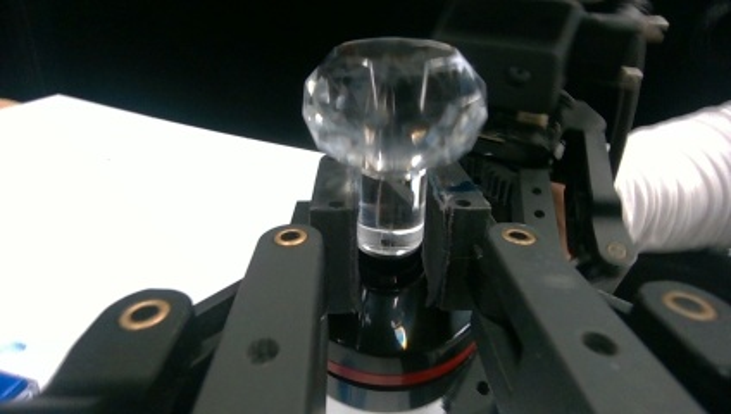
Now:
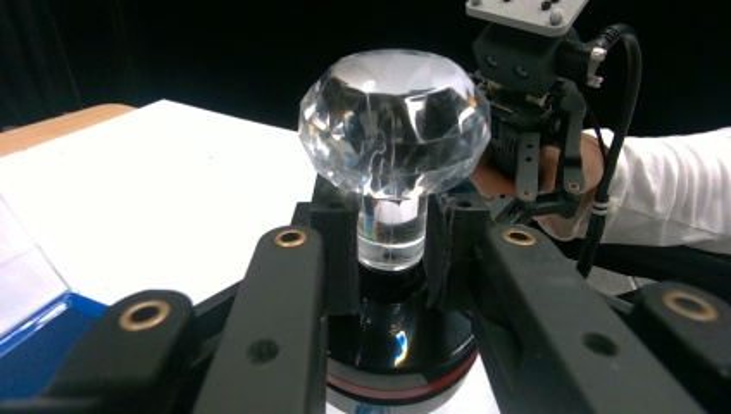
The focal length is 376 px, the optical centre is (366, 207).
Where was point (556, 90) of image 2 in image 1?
moved
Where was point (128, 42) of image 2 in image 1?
[33, 36]
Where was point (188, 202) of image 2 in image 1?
[70, 209]
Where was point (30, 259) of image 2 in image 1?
out of view
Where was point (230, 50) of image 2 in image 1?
[155, 50]
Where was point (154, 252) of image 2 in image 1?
[8, 272]
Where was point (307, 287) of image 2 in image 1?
on the gripper
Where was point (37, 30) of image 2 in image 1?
out of view
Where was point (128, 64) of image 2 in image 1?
[34, 62]
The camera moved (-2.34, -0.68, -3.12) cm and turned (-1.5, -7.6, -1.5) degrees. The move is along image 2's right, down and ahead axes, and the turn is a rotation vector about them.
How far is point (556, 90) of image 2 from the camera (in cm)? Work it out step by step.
Same point in image 1: it moved, so can't triangulate
Depth ≈ 21.3 cm
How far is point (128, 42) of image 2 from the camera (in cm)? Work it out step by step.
Same point in image 1: (33, 36)
Lens distortion: small
Without the rotation = (33, 36) rotated by (1.5, 7.6, 1.5) degrees = (114, 34)
Parallax in x = 114 - 128 = -14 px
Pixels from centre = 114 - 366 = -252 px
Depth = (focal length × move right - pixels from centre × move ahead) / parallax = (376 × (-2.34) - (-252) × (-3.12)) / (-14) = (-879.84 - 786.24) / (-14) = -1666.08 / (-14) = 119.0 cm
